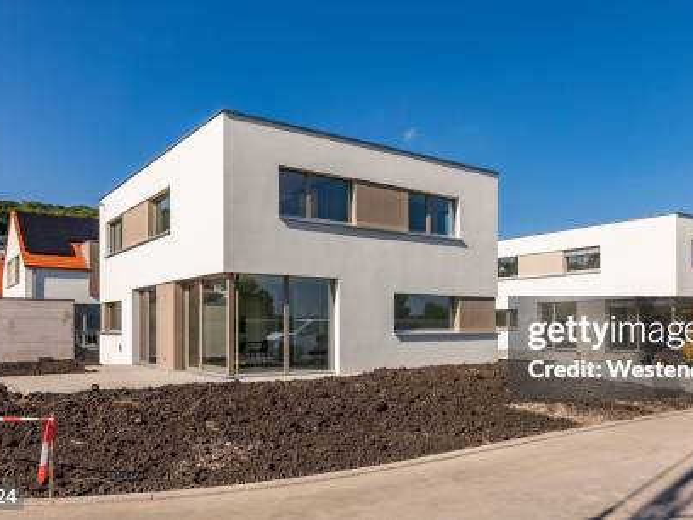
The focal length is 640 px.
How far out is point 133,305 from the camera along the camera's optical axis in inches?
784

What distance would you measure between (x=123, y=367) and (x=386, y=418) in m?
11.2

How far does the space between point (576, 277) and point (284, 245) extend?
18.2m

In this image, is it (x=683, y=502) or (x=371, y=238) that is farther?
(x=371, y=238)

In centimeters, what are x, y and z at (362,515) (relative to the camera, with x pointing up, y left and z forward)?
(-222, -15, 557)

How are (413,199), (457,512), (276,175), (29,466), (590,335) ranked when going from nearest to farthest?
1. (457,512)
2. (29,466)
3. (276,175)
4. (413,199)
5. (590,335)

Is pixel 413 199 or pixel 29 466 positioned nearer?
pixel 29 466

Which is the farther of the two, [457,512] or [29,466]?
[29,466]

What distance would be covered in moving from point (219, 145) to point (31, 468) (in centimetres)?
834

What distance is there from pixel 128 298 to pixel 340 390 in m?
10.6

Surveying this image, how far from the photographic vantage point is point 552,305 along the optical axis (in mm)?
28665

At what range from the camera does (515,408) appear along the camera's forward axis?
10851 millimetres

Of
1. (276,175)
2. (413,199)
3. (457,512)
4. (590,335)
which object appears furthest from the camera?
(590,335)

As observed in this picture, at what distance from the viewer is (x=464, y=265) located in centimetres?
1821

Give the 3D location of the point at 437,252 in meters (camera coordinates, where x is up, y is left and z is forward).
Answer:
(0.21, -2.53, 17.60)

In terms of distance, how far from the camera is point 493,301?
62.0ft

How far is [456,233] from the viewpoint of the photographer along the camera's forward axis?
724 inches

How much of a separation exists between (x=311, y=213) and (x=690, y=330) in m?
12.9

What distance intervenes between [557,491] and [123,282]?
56.2 ft

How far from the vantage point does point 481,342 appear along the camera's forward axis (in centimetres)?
1843

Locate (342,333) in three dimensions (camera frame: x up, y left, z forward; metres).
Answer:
(-1.76, 0.08, 15.37)

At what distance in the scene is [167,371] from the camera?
53.7 ft

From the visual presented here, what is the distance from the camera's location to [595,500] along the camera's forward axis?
581 centimetres
